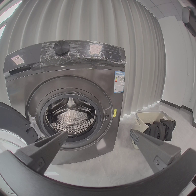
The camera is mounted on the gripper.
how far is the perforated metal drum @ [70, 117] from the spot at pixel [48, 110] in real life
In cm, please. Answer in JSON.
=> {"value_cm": 22.3}
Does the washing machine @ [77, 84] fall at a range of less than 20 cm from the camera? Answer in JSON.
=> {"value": false}
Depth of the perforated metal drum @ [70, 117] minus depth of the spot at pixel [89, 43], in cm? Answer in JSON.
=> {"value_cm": 37.3}
